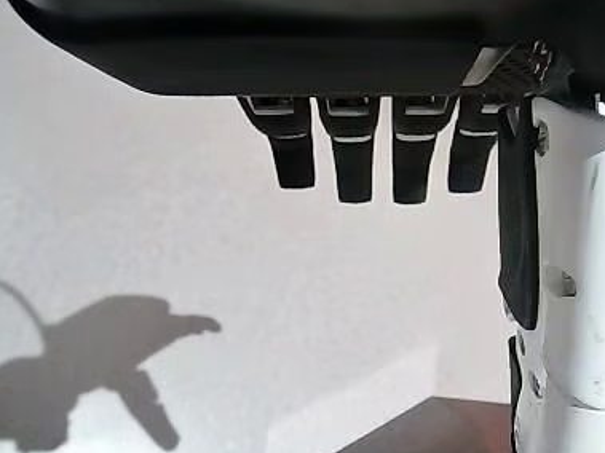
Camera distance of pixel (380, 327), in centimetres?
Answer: Around 66.7 cm
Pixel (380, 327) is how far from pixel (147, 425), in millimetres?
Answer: Around 290 mm
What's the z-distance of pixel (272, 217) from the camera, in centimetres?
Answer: Around 64.9 cm
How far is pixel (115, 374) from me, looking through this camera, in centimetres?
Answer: Around 55.5 cm
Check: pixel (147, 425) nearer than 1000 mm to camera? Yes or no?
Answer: Yes
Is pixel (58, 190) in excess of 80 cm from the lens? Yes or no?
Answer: No
